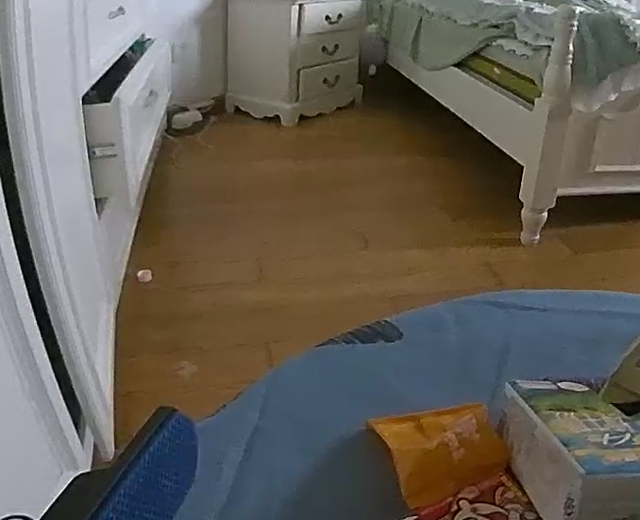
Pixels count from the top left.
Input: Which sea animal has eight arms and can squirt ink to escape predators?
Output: The octopus has eight arms and can squirt ink to escape.
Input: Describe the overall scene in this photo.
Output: This is a bedroom with white furniture, including a small chest of drawers beside a bed and a tall unit on the left with a drawer pulled open. In the foreground is a rounded surface covered in blue, with an orange packet and an open box on it. A small pale object lies on the bare floor near the unit.
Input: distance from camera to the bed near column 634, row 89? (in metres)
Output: Around 1.47 meters.
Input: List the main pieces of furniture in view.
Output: Bed, small chest of drawers, white drawer unit
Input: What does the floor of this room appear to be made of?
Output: It appears to be made of wood or wood-look planks.
